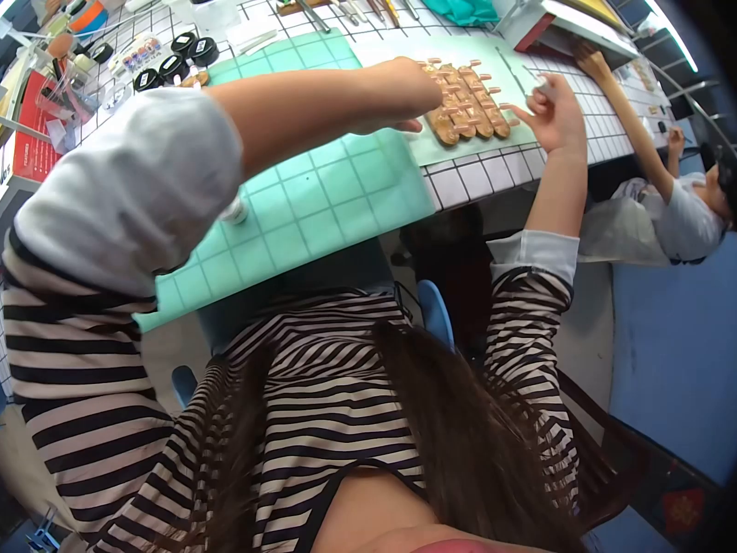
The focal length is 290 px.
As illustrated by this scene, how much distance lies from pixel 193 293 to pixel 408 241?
0.710 m

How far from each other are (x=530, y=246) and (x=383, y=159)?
0.647 ft

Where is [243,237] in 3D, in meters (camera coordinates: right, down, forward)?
(-0.131, -0.043, 0.279)

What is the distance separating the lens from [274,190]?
28.2 centimetres

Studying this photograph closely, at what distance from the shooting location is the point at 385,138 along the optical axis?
0.299 metres

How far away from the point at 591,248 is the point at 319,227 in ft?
2.707

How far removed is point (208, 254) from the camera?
27.3 centimetres

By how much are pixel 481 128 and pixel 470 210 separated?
1.863 ft

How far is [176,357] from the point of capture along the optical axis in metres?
0.960

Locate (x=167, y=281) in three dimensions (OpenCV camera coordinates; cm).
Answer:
(-22.6, 0.4, 26.4)

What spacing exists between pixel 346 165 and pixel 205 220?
197mm

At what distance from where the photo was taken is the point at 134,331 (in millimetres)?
138

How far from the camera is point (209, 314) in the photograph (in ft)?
1.574

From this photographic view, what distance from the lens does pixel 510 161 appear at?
0.326 meters

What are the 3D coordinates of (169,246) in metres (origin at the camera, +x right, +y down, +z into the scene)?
(-0.103, -0.017, 0.121)

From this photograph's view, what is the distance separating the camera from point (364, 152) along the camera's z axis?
296 mm

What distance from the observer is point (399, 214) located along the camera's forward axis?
12.00 inches
